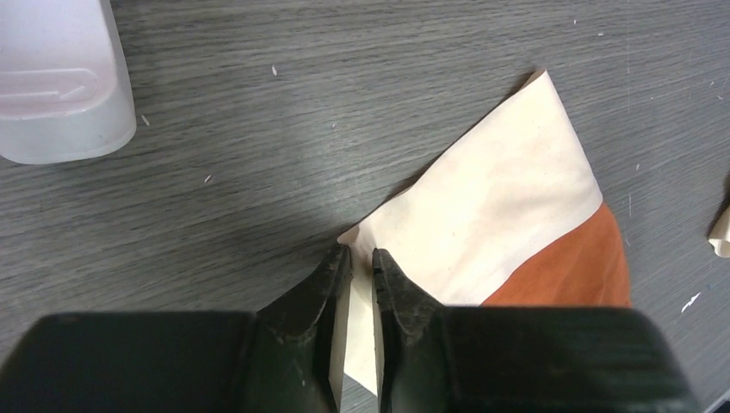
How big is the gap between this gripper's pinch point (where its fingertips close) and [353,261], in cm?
0.6

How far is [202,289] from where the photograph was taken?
130 mm

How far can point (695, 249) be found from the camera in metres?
0.292

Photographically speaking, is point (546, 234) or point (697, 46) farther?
point (697, 46)

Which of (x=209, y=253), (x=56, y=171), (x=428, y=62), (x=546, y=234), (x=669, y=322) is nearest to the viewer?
(x=56, y=171)

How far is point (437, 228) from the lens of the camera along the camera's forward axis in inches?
6.57

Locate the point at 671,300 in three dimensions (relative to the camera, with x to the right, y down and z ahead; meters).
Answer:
(0.244, 0.073, 0.293)

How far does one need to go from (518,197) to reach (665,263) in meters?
0.183

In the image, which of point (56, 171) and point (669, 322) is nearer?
point (56, 171)

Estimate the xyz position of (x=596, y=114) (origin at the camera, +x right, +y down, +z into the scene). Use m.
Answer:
(0.127, -0.052, 0.203)

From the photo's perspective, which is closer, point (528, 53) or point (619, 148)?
point (528, 53)

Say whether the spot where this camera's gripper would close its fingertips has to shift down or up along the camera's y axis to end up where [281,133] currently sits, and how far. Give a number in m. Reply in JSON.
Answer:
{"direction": "up", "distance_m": 0.044}

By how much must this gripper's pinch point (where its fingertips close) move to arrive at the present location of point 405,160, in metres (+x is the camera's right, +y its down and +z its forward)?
(0.019, -0.038, 0.006)

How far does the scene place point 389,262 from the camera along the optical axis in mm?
121

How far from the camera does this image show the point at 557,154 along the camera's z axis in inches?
7.50

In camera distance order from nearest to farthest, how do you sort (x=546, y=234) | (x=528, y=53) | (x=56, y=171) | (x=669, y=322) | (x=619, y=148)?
(x=56, y=171)
(x=528, y=53)
(x=546, y=234)
(x=619, y=148)
(x=669, y=322)

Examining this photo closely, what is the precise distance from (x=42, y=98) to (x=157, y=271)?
62 mm

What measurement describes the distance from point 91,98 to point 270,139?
0.055 meters

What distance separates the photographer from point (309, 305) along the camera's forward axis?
0.085 m

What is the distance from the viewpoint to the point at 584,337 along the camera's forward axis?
0.033m

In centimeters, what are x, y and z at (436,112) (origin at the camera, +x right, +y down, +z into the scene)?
(3.0, -4.1, 15.7)

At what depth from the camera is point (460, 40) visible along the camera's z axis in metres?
0.154

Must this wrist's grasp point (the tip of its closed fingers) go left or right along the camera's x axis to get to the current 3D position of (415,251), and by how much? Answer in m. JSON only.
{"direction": "right", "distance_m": 0.025}

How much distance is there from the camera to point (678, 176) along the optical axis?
25.7cm

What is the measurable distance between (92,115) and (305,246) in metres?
0.080

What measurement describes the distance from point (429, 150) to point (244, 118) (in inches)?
3.03

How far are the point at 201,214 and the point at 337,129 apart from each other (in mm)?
56
